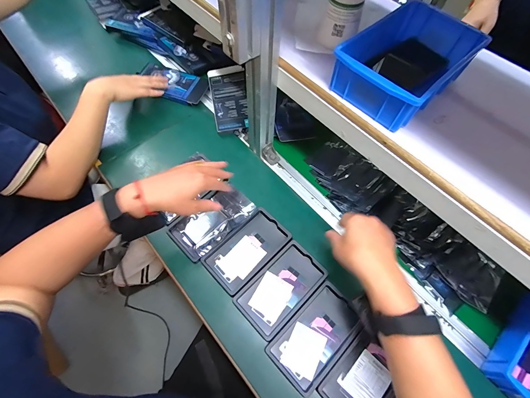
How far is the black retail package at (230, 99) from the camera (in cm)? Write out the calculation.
Opposite edges: (225, 67), (235, 130)
Physical span ~ 16.0 cm
Apparent span = sqrt((235 - 225)**2 + (130 - 67)**2) = 64 px
Focal length ~ 260 px
Depth = focal length * physical span / apparent span = 260 * 16.0 / 64 = 65.0 cm
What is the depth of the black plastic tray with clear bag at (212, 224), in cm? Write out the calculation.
Opposite edges: (179, 248), (244, 194)
Physical span ~ 17.0 cm
Apparent span = sqrt((244 - 179)**2 + (248 - 194)**2) = 85 px
Depth = focal length * physical span / apparent span = 260 * 17.0 / 85 = 52.0 cm
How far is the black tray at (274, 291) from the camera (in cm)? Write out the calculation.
Opposite edges: (249, 322), (314, 260)
Physical span ~ 16.3 cm
Apparent span = sqrt((314 - 249)**2 + (322 - 260)**2) = 90 px
Depth = focal length * physical span / apparent span = 260 * 16.3 / 90 = 47.1 cm
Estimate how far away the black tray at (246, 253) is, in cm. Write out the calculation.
Opposite edges: (216, 280), (276, 221)
Physical span ~ 16.3 cm
Apparent span = sqrt((276 - 216)**2 + (280 - 221)**2) = 84 px
Depth = focal length * physical span / apparent span = 260 * 16.3 / 84 = 50.5 cm
